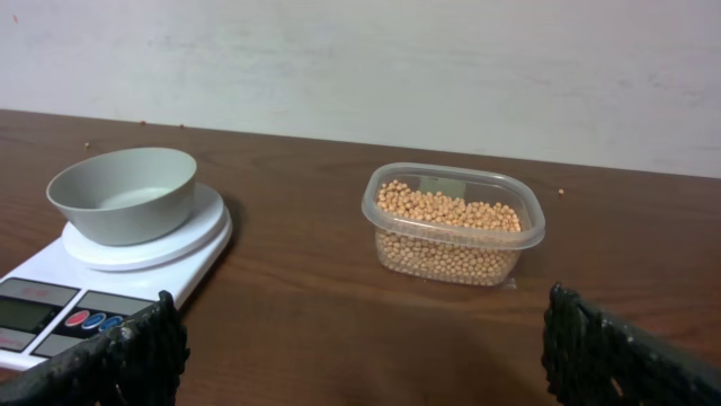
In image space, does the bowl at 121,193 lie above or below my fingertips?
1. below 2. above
2
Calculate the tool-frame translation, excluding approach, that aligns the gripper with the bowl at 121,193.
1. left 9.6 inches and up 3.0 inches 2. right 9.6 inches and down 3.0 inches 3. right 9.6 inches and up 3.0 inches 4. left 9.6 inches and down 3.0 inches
4
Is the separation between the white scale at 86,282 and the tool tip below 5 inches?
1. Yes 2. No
2
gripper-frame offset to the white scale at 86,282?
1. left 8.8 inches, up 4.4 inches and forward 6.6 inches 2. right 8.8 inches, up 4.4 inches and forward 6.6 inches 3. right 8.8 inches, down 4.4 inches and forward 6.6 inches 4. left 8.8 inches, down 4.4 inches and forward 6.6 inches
4
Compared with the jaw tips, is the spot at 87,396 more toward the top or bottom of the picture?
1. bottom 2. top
1
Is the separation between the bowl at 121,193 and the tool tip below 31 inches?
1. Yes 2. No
1
